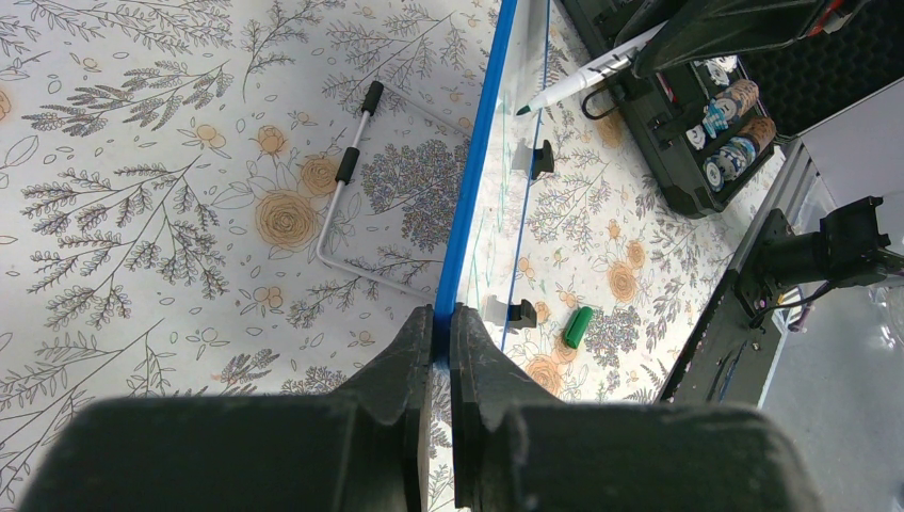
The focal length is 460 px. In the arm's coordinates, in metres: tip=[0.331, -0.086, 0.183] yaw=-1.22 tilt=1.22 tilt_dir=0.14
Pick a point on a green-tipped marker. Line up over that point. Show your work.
Green-tipped marker: pixel (582, 317)
Spot straight below the gripper: (316, 356)
Offset right in the image: about 0.232 m
Offset up in the image: about 0.045 m
Image right, in the arm's axes = (cos(yaw), sin(yaw)) = (cos(-1.22), sin(-1.22)) = (0.344, -0.939)
Image up, in the arm's axes = (-sin(yaw), cos(yaw)) = (0.939, 0.344)
Move = offset right * image right + offset up * image up = 0.232 * (0.344, -0.939) + 0.045 * (0.939, 0.344) = (0.122, -0.202) m
New position = tip + move = (0.331, -0.086) + (0.122, -0.202) = (0.453, -0.288) m
Distance to move = sqrt(0.122^2 + (-0.202)^2) = 0.236 m
Already lined up (within 0.02 m)? 0.236 >= 0.02, so no
